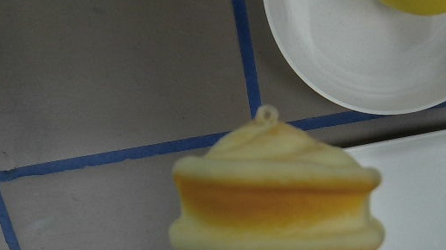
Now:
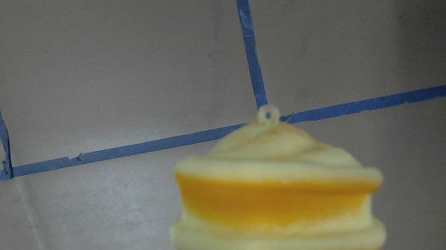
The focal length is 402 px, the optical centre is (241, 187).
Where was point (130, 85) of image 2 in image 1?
out of view
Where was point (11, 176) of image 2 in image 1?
out of view
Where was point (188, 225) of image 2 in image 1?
moved
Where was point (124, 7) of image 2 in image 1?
out of view
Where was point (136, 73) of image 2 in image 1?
out of view
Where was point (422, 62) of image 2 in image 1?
[137, 120]
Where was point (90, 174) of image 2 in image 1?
out of view
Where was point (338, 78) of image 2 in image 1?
[55, 134]
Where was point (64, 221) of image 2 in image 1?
out of view
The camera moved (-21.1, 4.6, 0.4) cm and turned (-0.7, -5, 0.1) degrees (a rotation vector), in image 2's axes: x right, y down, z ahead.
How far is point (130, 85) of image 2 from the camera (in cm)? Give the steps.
In image 1: out of view, so can't triangulate
Depth by eye ≈ 35.9 cm
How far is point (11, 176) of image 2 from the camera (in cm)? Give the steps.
In image 1: out of view, so can't triangulate
Depth by eye ≈ 39.3 cm
